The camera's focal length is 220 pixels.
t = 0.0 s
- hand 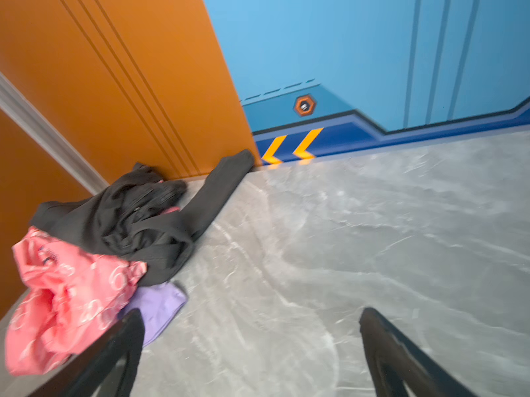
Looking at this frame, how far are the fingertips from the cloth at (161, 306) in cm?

The cloth at (161, 306) is 34.8 centimetres away.

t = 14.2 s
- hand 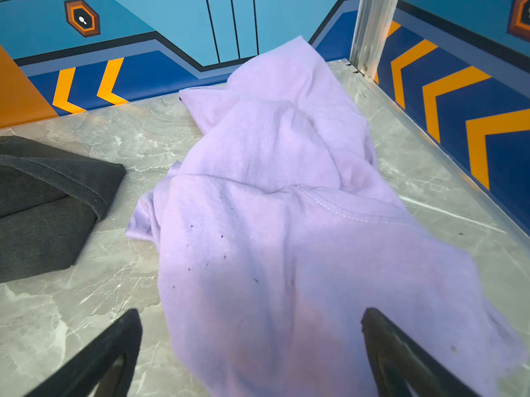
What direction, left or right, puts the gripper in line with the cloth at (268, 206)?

That's right.

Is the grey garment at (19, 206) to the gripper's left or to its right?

Should be left.

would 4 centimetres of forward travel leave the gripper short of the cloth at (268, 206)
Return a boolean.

True

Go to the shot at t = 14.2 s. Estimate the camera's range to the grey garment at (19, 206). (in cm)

Approximately 19.1 centimetres.

